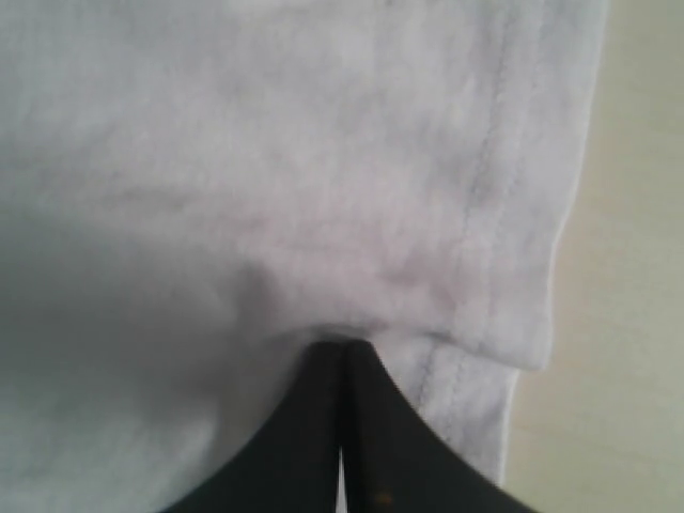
Prompt: Range to the shirt at column 492, row 257? (in millimeters)
Response: 122 mm

Prompt: Depth estimate for the stitched hem at column 481, row 213, please. (in millimeters)
Response: 122 mm

Prompt: Need depth of the point at column 639, row 307 from the camera. (in millimeters)
Response: 123 mm

Prompt: What distance separates the point at column 493, row 228 from the camera? (in millimeters)
Response: 122 mm

Prompt: what is distance of the point at column 535, row 353 to the camera
(in millimeters)
Response: 123 mm

